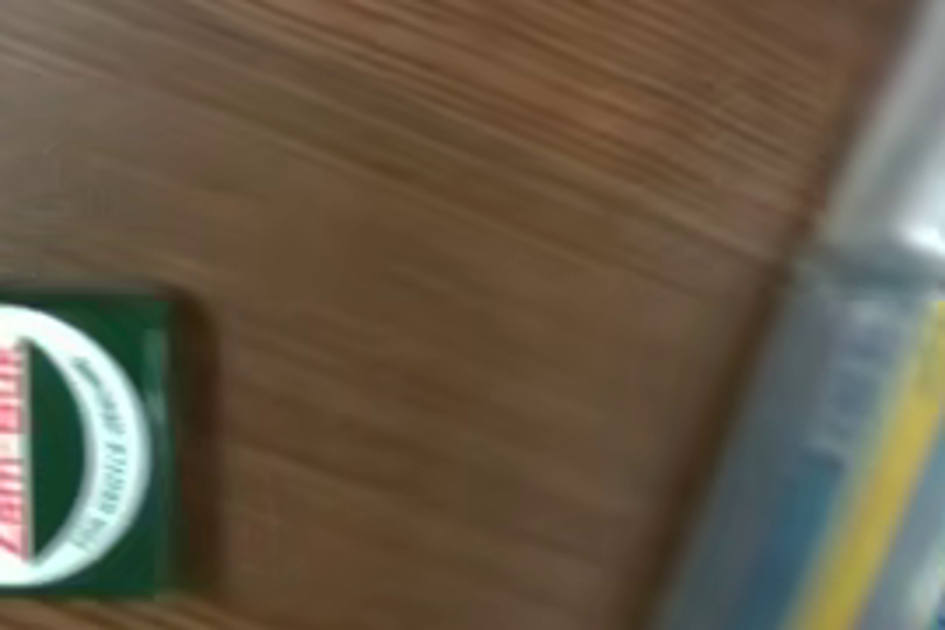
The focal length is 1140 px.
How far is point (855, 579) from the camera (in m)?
0.231
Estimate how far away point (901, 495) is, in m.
0.228
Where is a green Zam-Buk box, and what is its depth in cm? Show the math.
Location: (8, 393)
Edges: (12, 288), (12, 593)
Size in pixels = 593 - 288 = 305 px
Physical size ≈ 6.0 cm
Distance = focal length * physical size / size in pixels = 1140 * 6.0 / 305 = 22.4 cm
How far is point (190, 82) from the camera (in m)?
0.232
